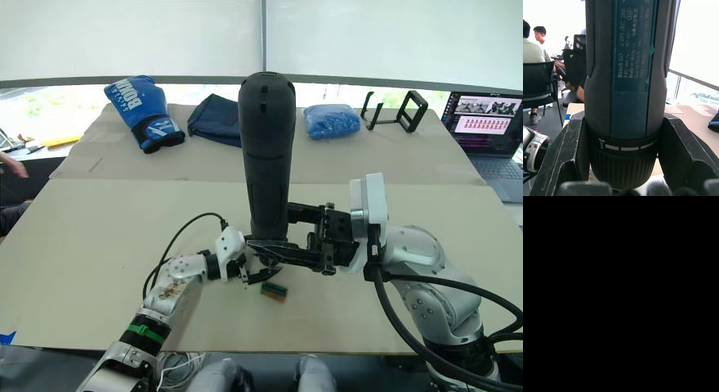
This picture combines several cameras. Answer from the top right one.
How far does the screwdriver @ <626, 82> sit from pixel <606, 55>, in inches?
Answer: Around 0.5in, point to point.
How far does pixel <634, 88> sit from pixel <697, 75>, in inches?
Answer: Around 50.9in, point to point.
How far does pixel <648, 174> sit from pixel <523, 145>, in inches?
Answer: Around 10.6in, point to point.
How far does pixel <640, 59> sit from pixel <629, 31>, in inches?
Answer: Around 0.4in, point to point.
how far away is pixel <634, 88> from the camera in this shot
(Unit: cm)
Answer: 6.3cm or so.
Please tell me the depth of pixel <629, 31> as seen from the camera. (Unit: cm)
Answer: I'd estimate 5.8cm.
